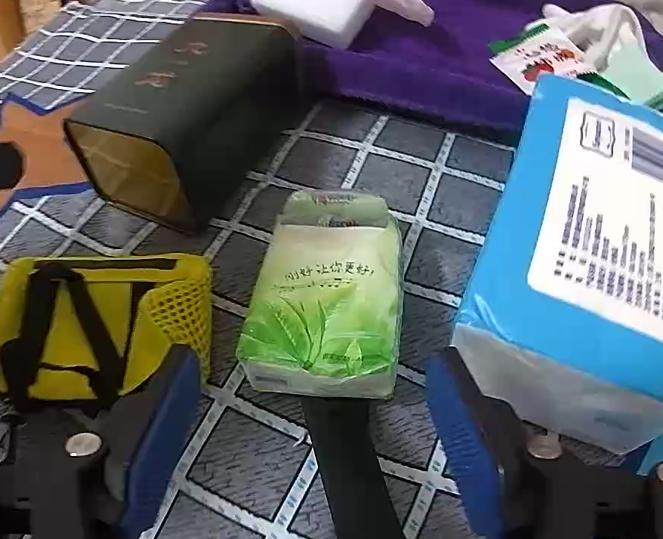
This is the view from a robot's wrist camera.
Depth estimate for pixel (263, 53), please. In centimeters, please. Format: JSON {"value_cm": 22.2}
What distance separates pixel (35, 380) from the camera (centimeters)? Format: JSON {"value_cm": 16.1}
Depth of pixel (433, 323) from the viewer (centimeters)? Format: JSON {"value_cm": 19.5}
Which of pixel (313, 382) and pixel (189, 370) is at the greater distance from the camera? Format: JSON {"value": "pixel (313, 382)"}
